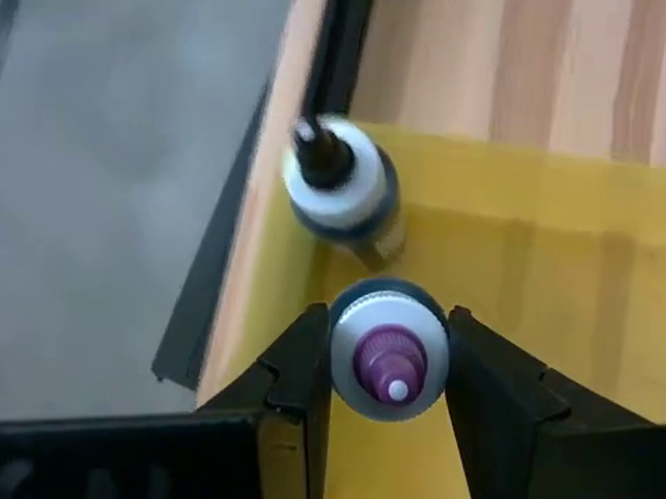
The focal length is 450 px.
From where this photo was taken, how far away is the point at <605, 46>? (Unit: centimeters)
about 21 centimeters
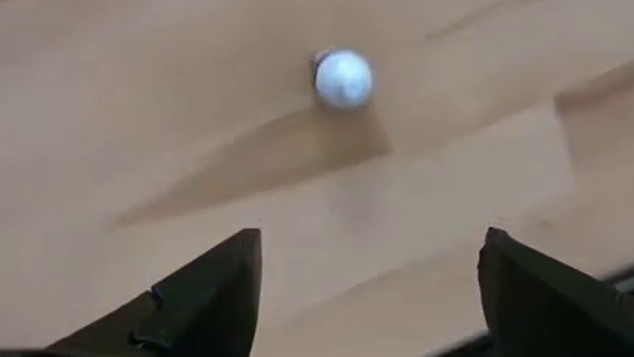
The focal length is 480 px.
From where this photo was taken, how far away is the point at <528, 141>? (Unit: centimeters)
about 21 centimeters
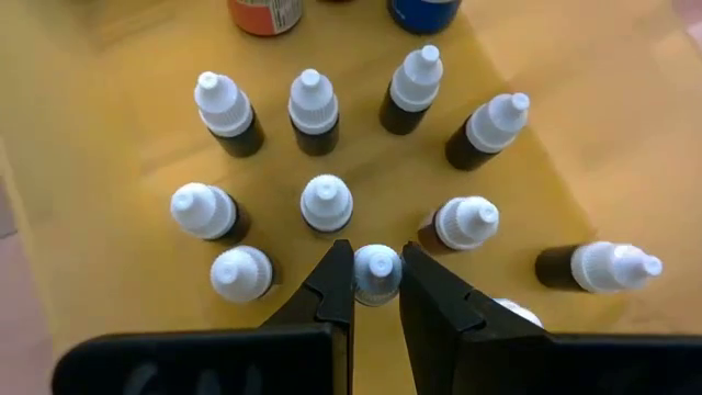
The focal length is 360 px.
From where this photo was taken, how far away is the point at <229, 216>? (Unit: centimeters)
about 12 centimeters
